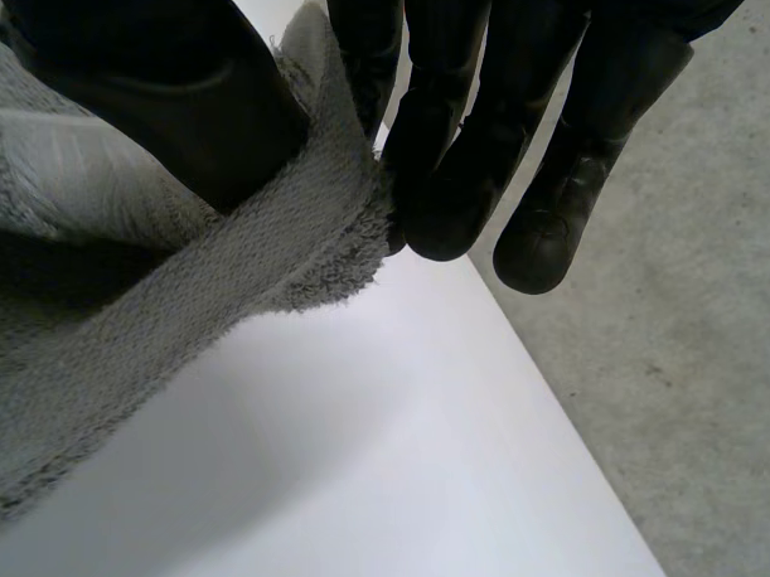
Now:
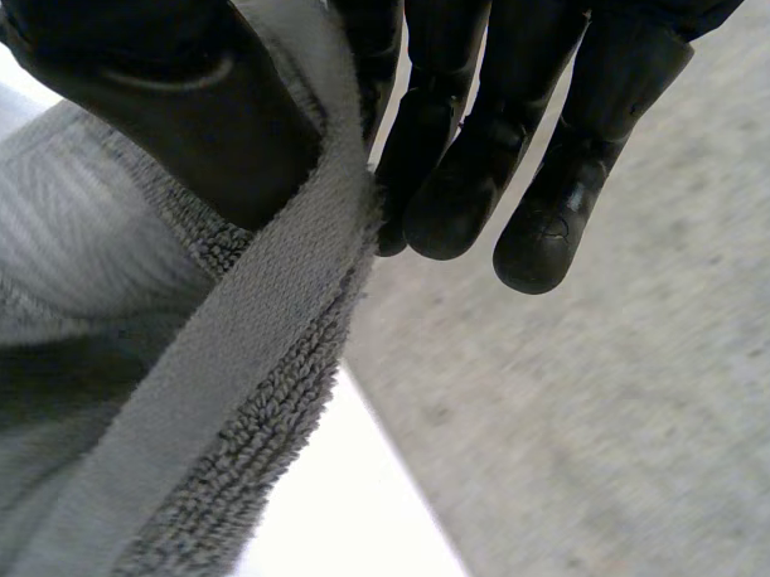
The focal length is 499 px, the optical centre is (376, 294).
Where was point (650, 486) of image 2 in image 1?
[749, 298]
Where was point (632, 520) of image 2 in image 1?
[722, 331]
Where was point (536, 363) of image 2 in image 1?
[633, 174]
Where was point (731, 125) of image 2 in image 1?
out of view
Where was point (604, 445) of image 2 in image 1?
[702, 257]
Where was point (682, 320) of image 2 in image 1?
out of view
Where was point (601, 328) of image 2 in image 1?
[716, 130]
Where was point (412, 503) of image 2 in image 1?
[494, 316]
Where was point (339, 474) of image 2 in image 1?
[425, 285]
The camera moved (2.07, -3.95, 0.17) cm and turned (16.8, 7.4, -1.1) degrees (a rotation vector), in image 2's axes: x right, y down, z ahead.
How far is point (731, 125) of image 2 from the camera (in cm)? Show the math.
In image 1: out of view, so can't triangulate
Estimated depth: about 50.5 cm
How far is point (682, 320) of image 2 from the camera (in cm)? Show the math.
In image 1: out of view, so can't triangulate
Estimated depth: about 49.5 cm
